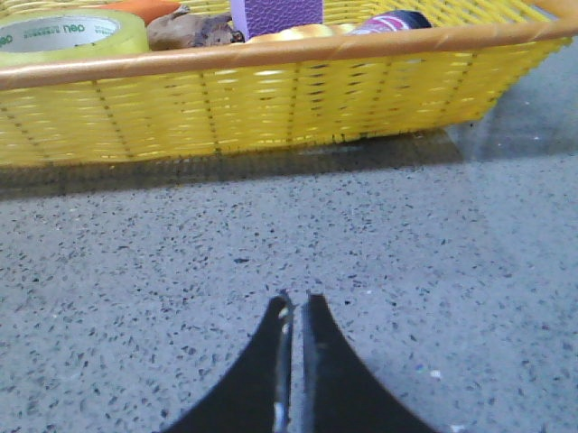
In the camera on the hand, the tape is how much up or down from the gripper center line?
up by 7.5 cm
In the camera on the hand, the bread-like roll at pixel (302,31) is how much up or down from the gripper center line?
up by 7.7 cm
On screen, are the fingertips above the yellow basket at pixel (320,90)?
no
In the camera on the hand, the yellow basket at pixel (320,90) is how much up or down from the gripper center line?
up by 4.9 cm
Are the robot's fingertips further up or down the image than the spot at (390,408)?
up
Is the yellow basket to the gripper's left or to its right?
right
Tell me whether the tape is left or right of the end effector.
left
